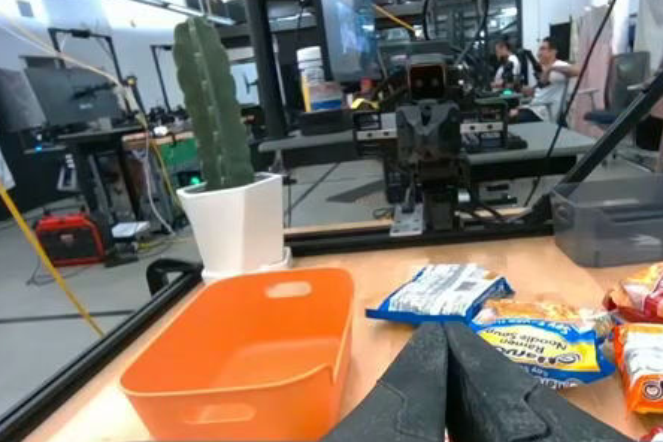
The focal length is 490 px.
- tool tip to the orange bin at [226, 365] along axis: 30.1 cm.
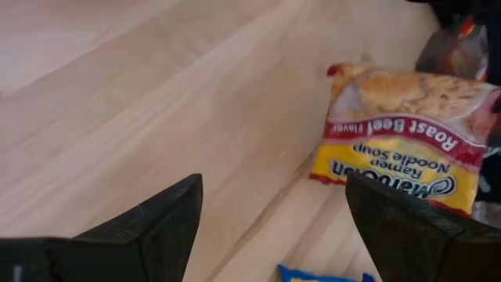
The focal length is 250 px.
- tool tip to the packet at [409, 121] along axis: 8.5 cm.
